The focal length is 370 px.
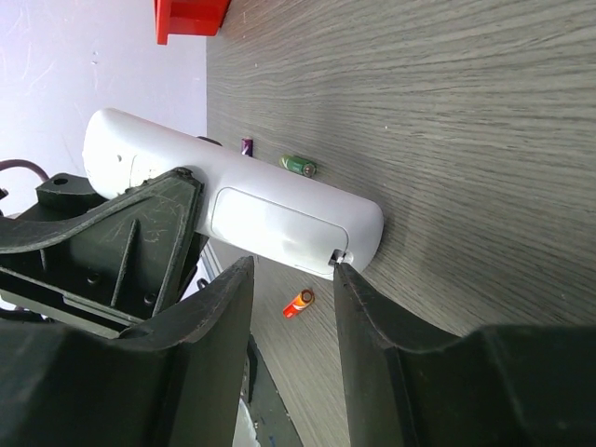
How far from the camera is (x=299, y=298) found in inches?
9.72

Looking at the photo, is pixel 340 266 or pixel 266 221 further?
pixel 266 221

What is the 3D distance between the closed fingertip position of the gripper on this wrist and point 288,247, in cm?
1.4

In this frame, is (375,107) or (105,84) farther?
(105,84)

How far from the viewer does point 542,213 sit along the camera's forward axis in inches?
3.95

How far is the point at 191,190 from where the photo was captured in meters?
0.148

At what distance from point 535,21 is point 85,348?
0.127 meters

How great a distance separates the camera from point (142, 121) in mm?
162

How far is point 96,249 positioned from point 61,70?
1.754 feet

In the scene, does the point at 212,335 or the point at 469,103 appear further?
the point at 469,103

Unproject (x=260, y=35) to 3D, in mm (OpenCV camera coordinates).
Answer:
(-35, -166, 321)

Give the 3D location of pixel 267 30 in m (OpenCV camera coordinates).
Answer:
(-0.026, -0.161, 0.302)

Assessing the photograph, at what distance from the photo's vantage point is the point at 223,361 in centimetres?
9.0

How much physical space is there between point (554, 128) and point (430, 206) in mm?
52

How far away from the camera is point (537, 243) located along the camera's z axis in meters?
0.102

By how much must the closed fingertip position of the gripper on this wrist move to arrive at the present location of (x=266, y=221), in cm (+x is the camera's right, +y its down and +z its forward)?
(-1.1, -1.9, 0.7)

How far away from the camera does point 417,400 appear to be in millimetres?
55

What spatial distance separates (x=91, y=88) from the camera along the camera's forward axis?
1.912 ft

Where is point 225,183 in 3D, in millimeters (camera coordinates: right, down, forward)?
(-31, -17, 155)

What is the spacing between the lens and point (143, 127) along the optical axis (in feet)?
0.523

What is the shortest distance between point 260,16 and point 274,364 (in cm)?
31.6

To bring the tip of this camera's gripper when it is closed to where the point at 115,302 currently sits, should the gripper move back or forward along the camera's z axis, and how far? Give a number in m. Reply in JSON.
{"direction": "forward", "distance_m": 0.024}

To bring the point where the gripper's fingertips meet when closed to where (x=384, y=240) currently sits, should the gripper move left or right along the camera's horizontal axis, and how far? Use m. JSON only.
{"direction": "right", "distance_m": 0.042}

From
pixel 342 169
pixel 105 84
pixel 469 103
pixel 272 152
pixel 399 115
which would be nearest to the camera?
pixel 469 103

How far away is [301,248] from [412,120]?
7.0 cm

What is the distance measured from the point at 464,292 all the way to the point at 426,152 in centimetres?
5.4

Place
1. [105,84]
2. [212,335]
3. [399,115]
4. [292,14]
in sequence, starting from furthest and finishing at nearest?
1. [105,84]
2. [292,14]
3. [399,115]
4. [212,335]
